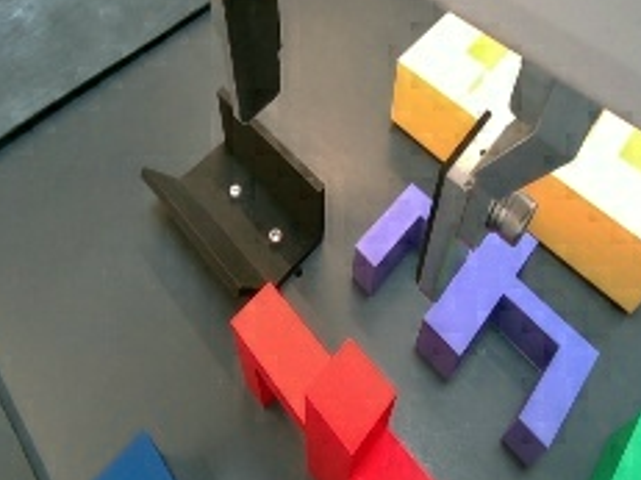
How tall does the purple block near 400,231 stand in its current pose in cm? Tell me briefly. It stands 3.0 centimeters high.
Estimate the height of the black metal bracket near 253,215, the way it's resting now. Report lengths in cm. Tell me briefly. I'd say 4.7 centimeters.
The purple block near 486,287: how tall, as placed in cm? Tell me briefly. It stands 3.1 centimeters high.
